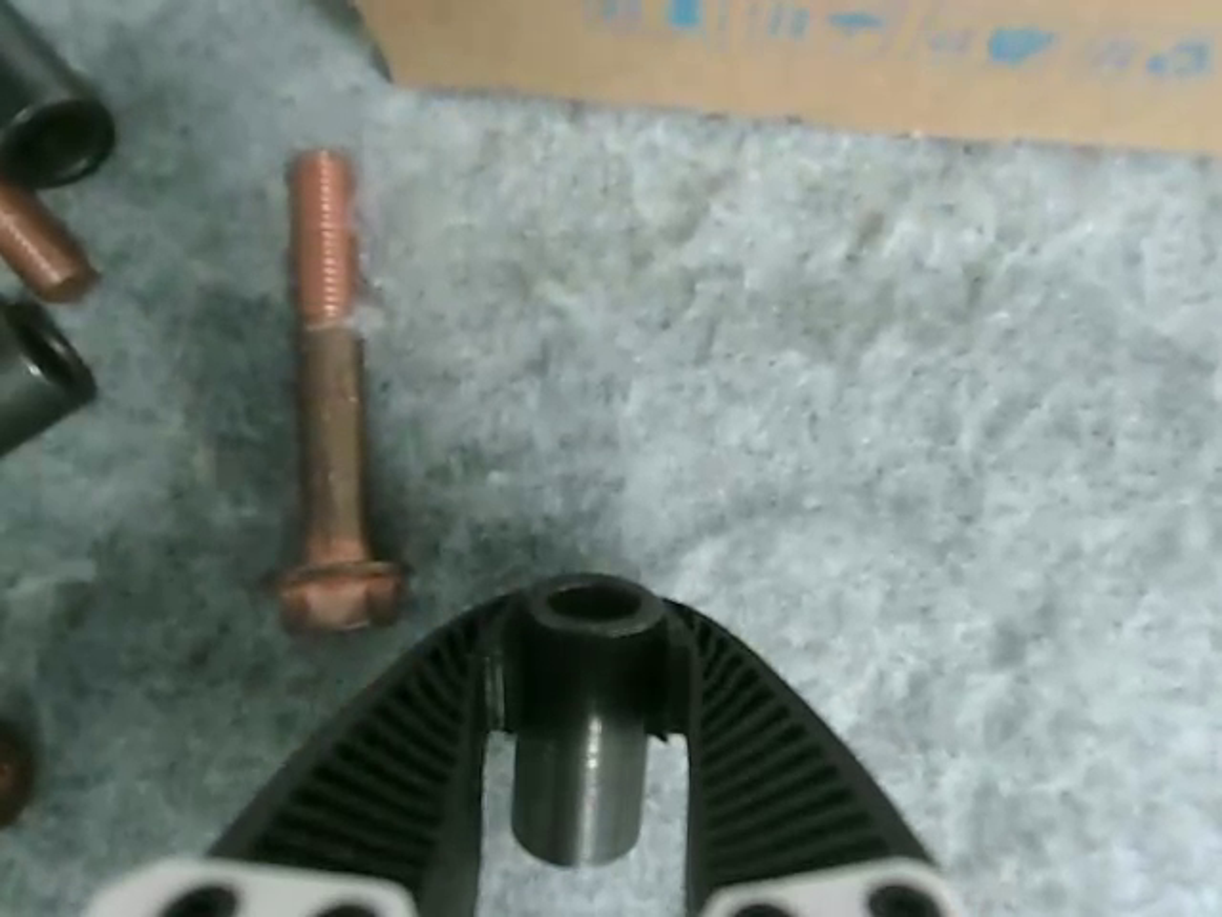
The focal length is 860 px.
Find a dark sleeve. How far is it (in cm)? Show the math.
Pixel: (577, 734)
Opposite edges: (588, 575), (588, 864)
Size in the image = 864 - 575 = 289 px
True size ~ 3.6 cm
Depth = focal length * true size / size in the image = 860 * 3.6 / 289 = 10.7 cm
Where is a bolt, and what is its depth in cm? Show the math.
Pixel: (335, 409)
Opposite edges: (341, 153), (341, 629)
Size in the image = 629 - 153 = 476 px
True size ~ 7.3 cm
Depth = focal length * true size / size in the image = 860 * 7.3 / 476 = 13.2 cm
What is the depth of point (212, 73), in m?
0.142
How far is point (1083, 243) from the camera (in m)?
0.140
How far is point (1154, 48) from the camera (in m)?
0.113
